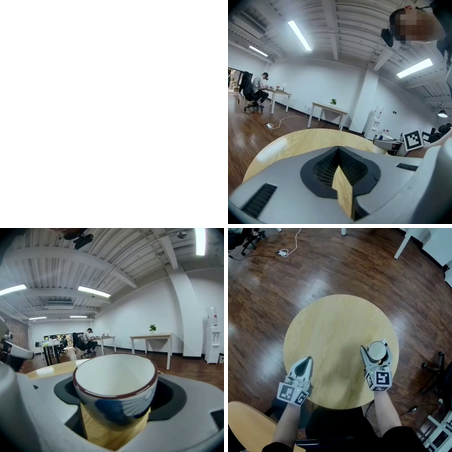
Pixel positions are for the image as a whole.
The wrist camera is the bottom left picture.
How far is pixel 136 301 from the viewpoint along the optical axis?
2462mm

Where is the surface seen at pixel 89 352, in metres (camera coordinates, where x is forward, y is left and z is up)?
(2.937, 1.004, -0.583)

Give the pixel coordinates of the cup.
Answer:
[115, 387]

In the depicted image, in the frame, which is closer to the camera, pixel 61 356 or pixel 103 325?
pixel 61 356

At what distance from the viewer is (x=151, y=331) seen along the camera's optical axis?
5.658 ft

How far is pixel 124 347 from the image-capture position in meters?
3.440

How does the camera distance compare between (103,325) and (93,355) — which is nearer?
(93,355)

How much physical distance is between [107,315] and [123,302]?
1471 mm

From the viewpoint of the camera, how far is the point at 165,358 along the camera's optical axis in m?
1.650

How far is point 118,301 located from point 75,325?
12.783 ft

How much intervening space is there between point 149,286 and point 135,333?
6.494ft

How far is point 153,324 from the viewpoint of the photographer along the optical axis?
2116 millimetres

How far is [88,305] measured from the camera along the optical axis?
4209 mm

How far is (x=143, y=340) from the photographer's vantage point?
8.259 feet

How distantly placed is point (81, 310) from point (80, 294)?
1873mm

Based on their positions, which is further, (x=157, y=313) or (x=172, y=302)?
(x=157, y=313)

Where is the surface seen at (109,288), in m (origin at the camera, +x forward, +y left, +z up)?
(2.676, 0.135, 2.369)

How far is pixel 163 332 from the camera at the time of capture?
188.6cm
